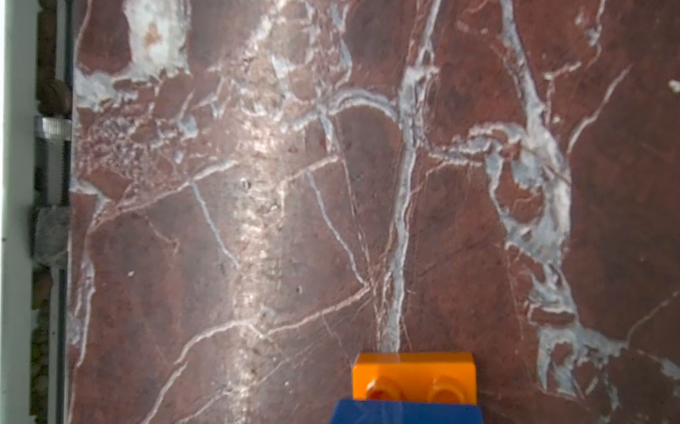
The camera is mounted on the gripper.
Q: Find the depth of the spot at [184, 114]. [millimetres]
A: ~137 millimetres
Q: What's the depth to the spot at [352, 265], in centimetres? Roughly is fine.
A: ~13 centimetres
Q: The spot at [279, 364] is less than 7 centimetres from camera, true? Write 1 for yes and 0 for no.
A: 0
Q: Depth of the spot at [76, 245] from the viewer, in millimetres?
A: ~144 millimetres
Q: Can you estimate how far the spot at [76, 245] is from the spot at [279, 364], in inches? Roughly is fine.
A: ~3 inches
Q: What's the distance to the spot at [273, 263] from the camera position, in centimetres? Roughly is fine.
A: ~13 centimetres
